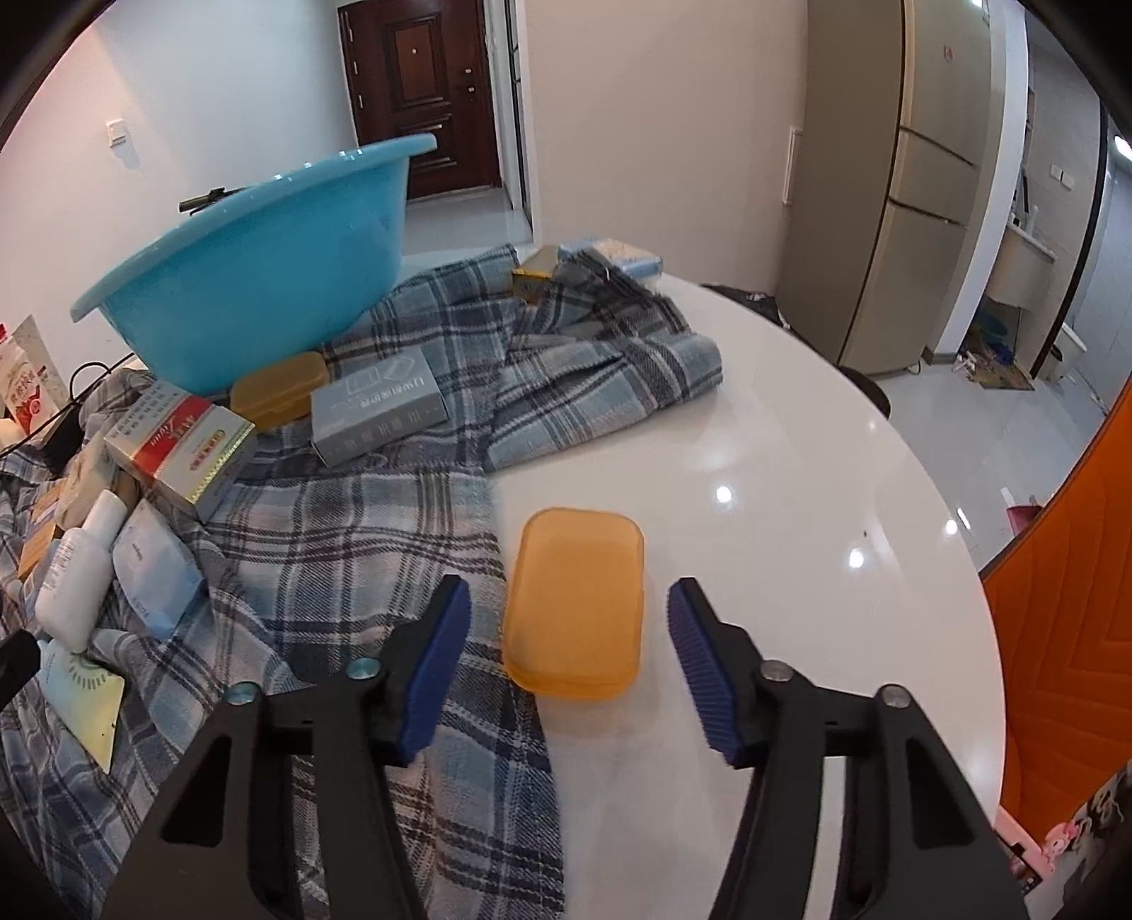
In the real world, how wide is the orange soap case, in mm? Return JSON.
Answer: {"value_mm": 39}
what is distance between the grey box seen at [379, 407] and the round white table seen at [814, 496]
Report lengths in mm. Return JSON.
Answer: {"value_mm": 191}
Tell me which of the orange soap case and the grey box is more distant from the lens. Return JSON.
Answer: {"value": "grey box"}
